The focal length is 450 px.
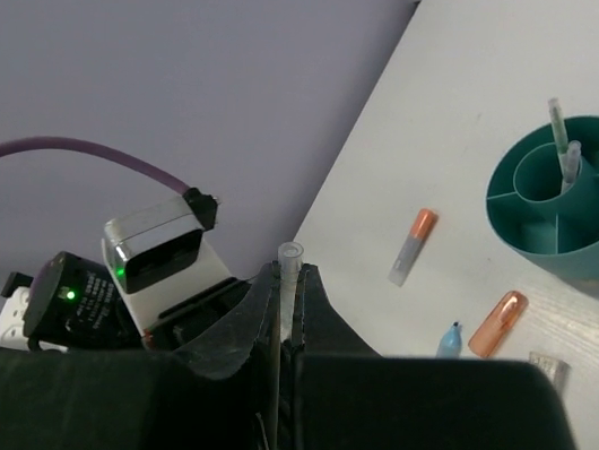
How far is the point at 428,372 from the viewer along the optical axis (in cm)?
3.3

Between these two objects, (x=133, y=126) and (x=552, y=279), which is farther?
(x=133, y=126)

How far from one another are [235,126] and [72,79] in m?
0.28

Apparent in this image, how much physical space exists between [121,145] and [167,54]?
0.17m

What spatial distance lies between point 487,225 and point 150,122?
0.57m

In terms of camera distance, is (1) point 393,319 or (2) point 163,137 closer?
(1) point 393,319

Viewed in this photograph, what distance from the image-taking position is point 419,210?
0.65 metres

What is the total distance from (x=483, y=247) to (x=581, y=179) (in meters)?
0.20

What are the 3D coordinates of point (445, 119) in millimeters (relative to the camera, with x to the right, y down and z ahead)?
(236, -171, 706)

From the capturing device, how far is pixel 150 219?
0.21 meters

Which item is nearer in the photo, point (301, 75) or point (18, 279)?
point (18, 279)

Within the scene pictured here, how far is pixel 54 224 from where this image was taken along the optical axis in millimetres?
751

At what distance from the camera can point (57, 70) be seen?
69.3 centimetres

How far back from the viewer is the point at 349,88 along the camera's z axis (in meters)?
0.94

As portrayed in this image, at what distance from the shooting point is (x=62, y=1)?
673mm

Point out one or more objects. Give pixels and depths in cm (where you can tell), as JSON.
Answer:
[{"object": "bowl", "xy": [571, 199], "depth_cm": 38.5}, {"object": "orange cap", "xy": [424, 223], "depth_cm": 63.5}, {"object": "thin clear pen", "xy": [289, 277]}]

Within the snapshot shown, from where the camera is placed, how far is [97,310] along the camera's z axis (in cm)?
27.3

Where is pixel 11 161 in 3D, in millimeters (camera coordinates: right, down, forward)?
(-452, -100, 698)
